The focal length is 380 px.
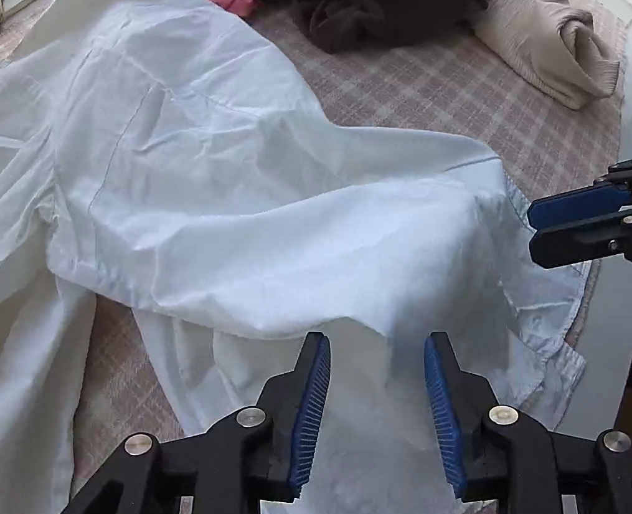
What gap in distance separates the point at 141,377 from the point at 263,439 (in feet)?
0.455

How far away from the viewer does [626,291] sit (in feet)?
0.821

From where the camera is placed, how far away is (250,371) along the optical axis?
172 millimetres

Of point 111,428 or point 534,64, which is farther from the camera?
point 534,64

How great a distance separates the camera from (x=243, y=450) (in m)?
0.069

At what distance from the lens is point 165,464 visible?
7.0 centimetres

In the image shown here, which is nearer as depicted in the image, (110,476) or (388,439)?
(110,476)

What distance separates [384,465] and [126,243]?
171 mm

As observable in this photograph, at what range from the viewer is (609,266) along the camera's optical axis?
258 millimetres

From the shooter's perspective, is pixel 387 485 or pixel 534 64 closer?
pixel 387 485

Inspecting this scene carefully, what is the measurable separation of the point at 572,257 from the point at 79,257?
22.7 cm

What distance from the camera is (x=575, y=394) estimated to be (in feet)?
0.686

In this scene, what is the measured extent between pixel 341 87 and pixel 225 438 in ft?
0.919

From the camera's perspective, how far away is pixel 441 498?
0.559 feet

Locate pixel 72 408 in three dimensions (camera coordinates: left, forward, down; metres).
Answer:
(0.138, 0.167, 0.083)

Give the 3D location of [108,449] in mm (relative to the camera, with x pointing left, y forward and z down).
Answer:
(116, 163, 102)

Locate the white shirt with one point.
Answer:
(184, 168)

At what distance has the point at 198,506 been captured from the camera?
5.4 centimetres
